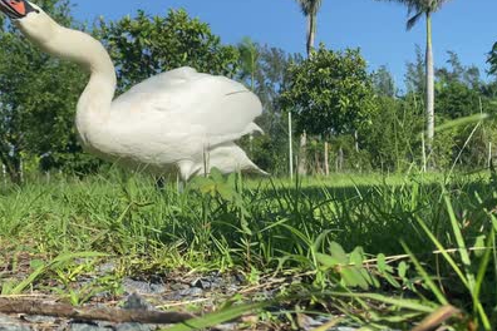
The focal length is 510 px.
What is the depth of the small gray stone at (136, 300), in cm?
40.6
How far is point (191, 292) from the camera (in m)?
0.469
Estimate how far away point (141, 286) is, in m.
0.500
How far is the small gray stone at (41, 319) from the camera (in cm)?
38.7
